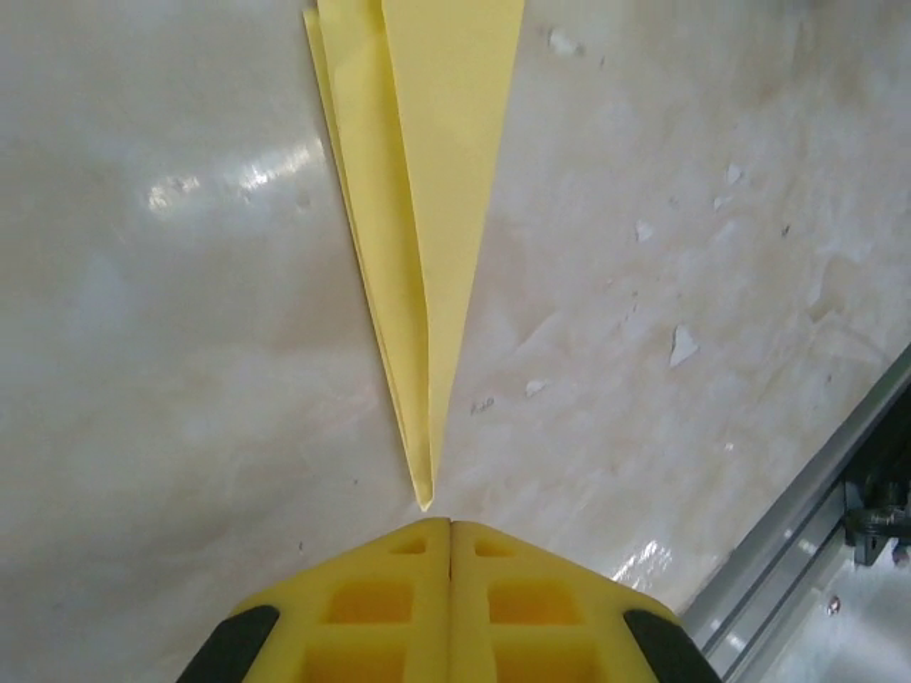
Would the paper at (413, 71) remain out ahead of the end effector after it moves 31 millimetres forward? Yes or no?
yes

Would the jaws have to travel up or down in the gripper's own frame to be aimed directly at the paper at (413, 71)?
up

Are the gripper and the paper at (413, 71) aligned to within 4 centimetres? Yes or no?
no

